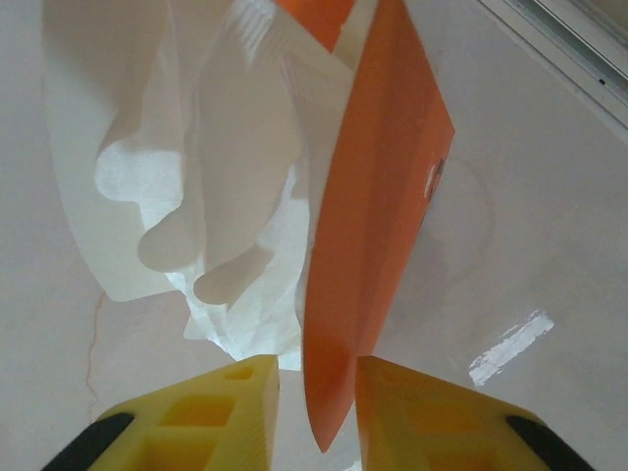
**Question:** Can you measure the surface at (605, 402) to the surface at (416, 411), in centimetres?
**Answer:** Straight line: 14.7 centimetres.

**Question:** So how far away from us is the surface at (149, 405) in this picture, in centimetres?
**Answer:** Roughly 6.7 centimetres from the viewpoint.

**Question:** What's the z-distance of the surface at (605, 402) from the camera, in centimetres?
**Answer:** Close to 16.4 centimetres.

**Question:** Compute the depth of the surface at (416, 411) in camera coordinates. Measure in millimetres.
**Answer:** Approximately 71 millimetres.

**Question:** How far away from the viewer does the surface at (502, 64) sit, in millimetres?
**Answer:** Roughly 155 millimetres from the viewpoint.

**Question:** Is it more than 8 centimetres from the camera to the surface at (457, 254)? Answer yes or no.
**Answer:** Yes

